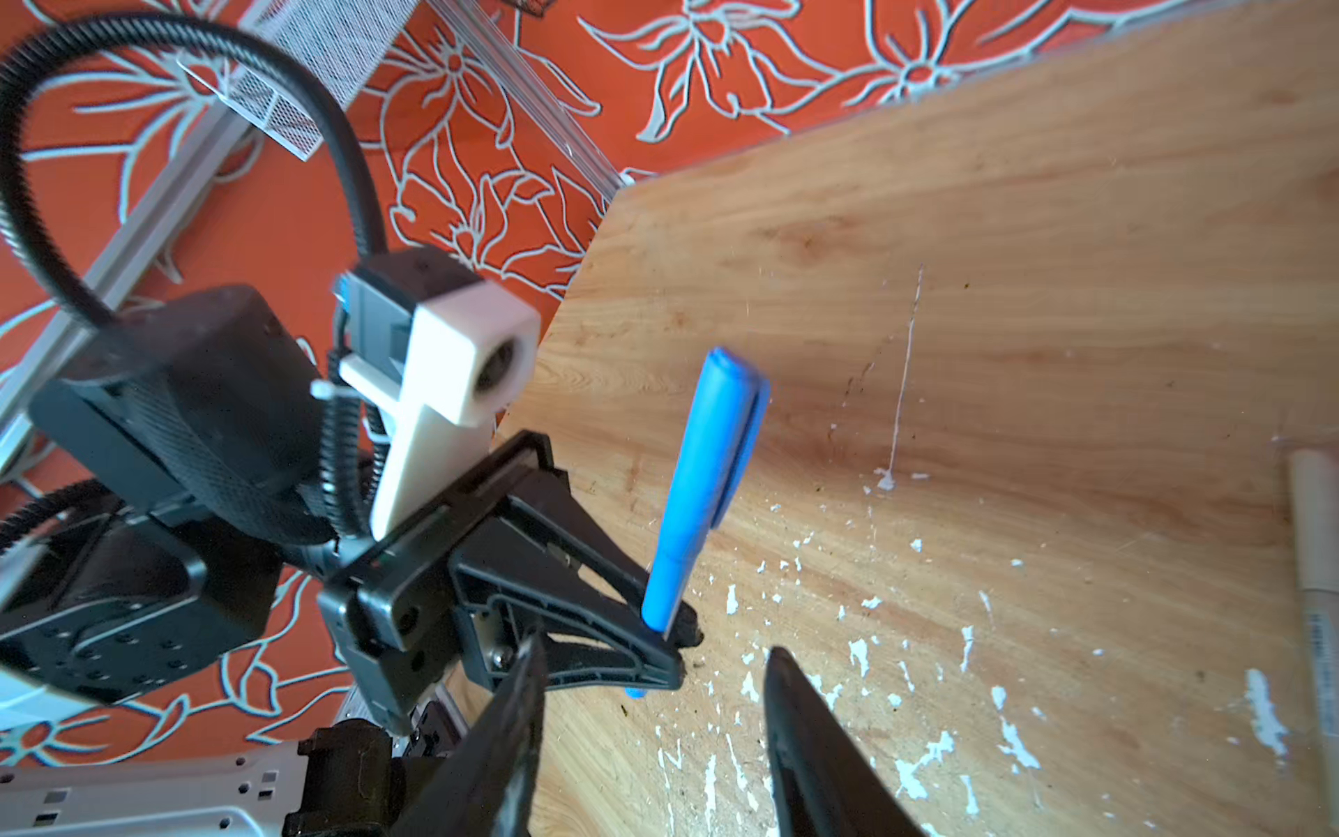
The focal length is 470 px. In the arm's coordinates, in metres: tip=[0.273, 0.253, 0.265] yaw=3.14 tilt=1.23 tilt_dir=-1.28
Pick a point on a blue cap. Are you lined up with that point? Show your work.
Blue cap: at (713, 434)
Where the gripper would land if it went straight down: (947, 740)
Gap right in the image ~ 0.027 m (measured in the arm's xy plane; from this camera angle, the point appears left of the landing spot)
Gap up in the image ~ 0.037 m
Image right, in the arm's axes = (cos(yaw), sin(yaw)) = (cos(3.14), sin(3.14)) = (-1.000, 0.002)
Image up, in the arm's axes = (-sin(yaw), cos(yaw)) = (-0.002, -1.000)
Move = gap right * image right + gap up * image up = 0.027 * (-1.000, 0.002) + 0.037 * (-0.002, -1.000) = (-0.027, -0.037) m
New position = tip + move = (0.273, 0.253) + (-0.027, -0.037) = (0.246, 0.216) m
Distance to move = sqrt((-0.027)**2 + (-0.037)**2) = 0.046 m
Lined up (within 0.02 m)? 0.046 >= 0.02, so no
